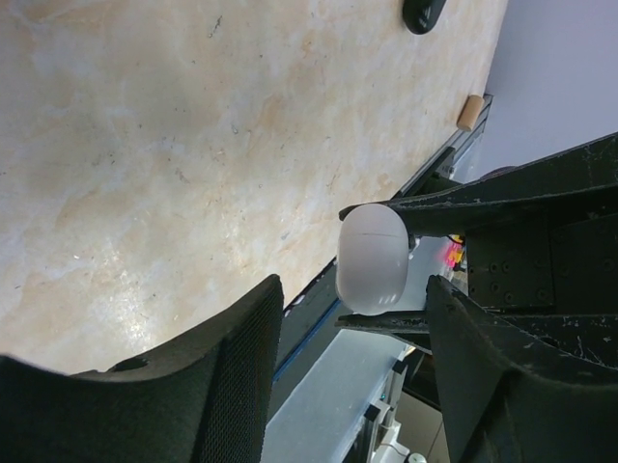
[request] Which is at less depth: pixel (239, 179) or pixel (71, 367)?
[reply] pixel (71, 367)
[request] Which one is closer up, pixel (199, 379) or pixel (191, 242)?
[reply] pixel (199, 379)
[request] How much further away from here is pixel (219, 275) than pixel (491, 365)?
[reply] 190 millimeters
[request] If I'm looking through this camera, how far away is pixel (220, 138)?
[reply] 220 millimeters
